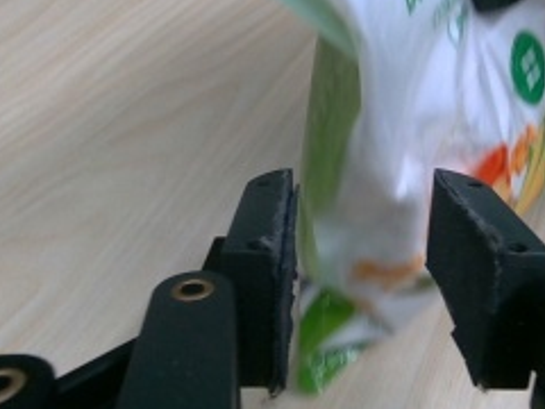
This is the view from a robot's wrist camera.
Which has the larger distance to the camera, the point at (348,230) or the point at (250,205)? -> the point at (348,230)
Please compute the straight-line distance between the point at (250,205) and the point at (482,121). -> 8.4 centimeters
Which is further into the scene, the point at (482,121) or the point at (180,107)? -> the point at (180,107)
